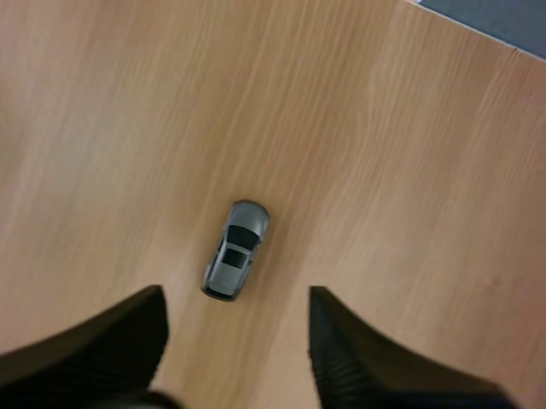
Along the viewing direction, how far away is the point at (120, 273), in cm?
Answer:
approximately 22.7 cm
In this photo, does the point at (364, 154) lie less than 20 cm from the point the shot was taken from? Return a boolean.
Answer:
false
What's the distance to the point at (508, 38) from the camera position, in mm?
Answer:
approximately 234 mm
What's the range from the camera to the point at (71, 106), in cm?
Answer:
approximately 21.7 cm
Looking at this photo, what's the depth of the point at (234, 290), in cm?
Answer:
approximately 21.4 cm
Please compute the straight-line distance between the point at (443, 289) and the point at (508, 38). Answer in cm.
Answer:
approximately 18.8 cm
